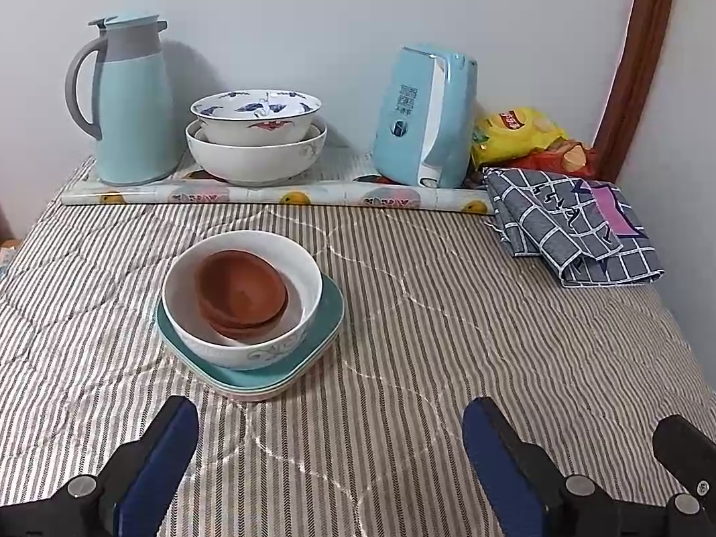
Operator: Set the gripper width for the brown bowl located at x=242, y=295: how wide is it?
Robot: About 2.8 inches.
Operator: I want to know how far the white bowl located at x=302, y=277 is from the camera.
Robot: About 13.0 inches.
Operator: Seen from the camera, which is farther off, the pale blue jug or the brown bowl located at x=242, y=295?
Robot: The pale blue jug.
